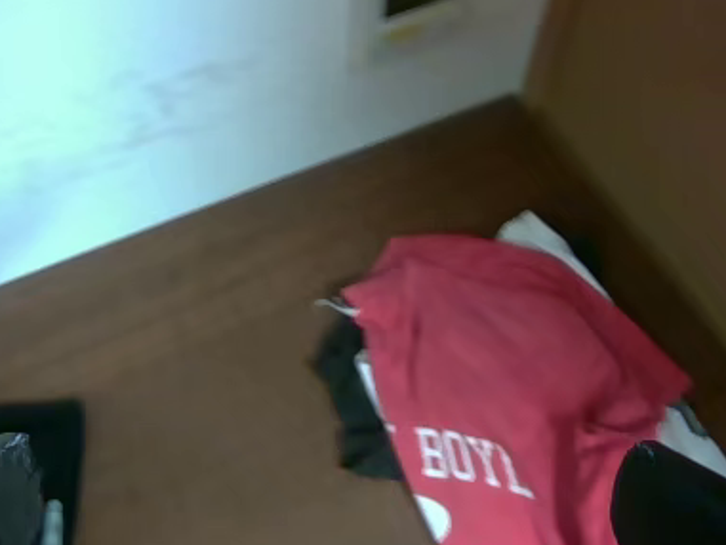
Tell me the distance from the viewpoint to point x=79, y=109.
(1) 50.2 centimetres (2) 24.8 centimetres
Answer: 1
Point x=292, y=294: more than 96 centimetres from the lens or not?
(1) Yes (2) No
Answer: 2
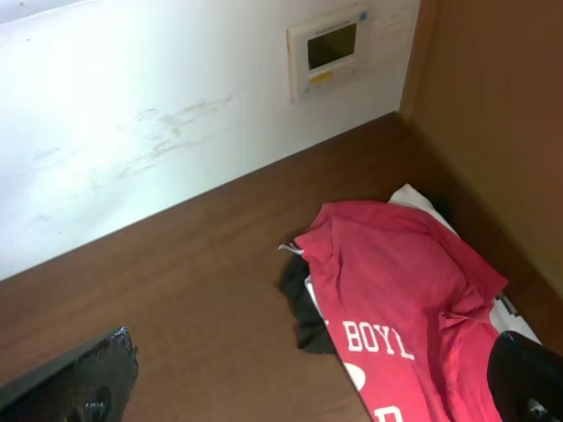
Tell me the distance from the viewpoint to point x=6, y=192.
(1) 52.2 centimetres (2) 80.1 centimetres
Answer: 1
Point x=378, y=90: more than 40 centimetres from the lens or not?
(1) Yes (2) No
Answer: 1
